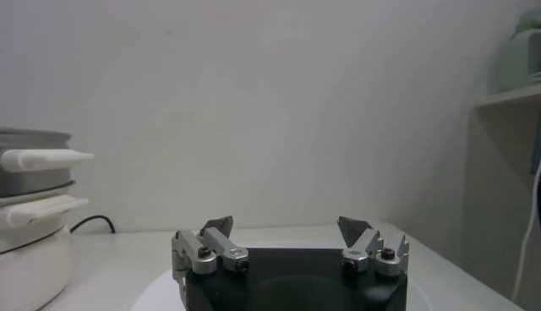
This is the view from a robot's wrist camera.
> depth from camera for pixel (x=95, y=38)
It's roughly 62.8 centimetres from the lens.
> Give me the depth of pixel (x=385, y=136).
Around 65.7 centimetres.
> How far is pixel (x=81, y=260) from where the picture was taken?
It's about 48.8 centimetres away.
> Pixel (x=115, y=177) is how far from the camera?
Pixel (x=115, y=177) sits about 64.4 centimetres away.
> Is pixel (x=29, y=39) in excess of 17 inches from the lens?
yep
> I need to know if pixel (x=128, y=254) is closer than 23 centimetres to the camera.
nope
